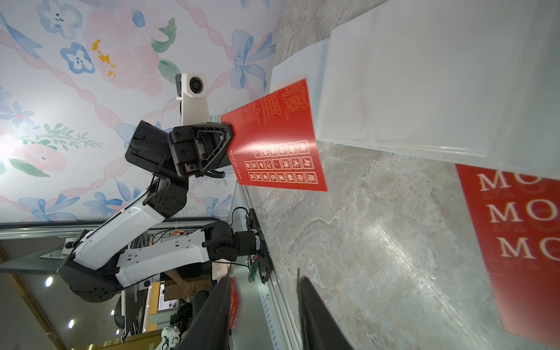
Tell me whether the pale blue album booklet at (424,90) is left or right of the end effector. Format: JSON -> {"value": "right"}
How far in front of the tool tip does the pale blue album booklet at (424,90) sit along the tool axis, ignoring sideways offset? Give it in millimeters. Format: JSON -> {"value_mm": 143}
